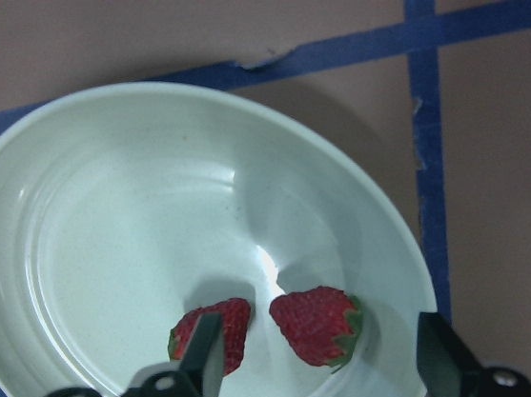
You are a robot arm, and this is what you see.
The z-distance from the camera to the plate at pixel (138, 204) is 18 cm.
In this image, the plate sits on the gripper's left.
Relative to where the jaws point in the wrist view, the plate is 4 cm up.
